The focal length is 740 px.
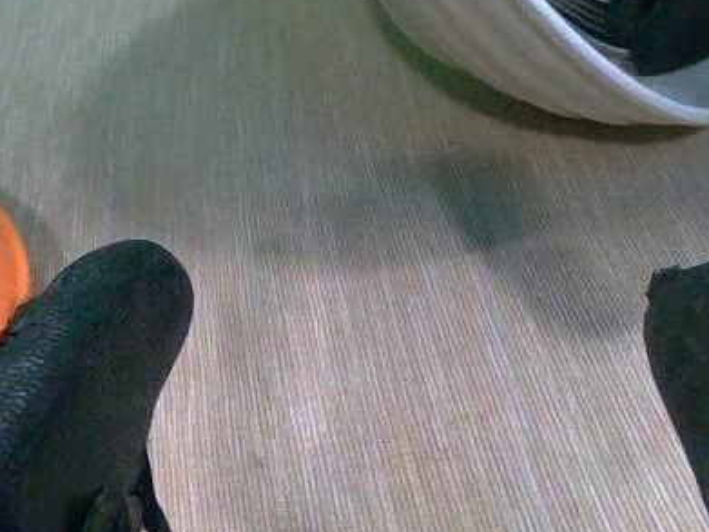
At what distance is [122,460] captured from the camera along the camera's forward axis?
8.1cm

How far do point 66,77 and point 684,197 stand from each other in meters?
0.214

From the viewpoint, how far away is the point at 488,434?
0.568ft

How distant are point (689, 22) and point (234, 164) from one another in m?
0.135

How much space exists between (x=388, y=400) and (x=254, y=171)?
0.284 ft

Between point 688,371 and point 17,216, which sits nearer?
point 688,371

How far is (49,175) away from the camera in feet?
0.799

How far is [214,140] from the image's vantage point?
23.8 centimetres

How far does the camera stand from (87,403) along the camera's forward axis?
7.2 cm

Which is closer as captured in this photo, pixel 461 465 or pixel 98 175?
pixel 461 465

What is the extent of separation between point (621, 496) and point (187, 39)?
20.8 centimetres

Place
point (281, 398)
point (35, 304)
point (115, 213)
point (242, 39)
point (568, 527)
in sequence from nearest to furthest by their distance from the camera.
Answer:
point (35, 304), point (568, 527), point (281, 398), point (115, 213), point (242, 39)

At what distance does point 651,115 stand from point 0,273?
6.76 inches

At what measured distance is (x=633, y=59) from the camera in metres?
0.205

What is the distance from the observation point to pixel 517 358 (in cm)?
18.2

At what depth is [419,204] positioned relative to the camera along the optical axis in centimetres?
21.2

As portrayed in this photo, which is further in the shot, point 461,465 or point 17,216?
point 17,216

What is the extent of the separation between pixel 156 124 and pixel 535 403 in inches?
6.03

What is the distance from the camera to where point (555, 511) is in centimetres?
16.2

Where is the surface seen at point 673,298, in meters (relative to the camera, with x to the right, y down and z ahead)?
(0.040, 0.004, 0.094)

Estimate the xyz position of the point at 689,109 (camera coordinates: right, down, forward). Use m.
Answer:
(0.079, -0.037, 0.171)

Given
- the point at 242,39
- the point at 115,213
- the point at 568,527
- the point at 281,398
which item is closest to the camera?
the point at 568,527

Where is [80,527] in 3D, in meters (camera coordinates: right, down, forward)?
(-0.026, 0.024, 0.071)
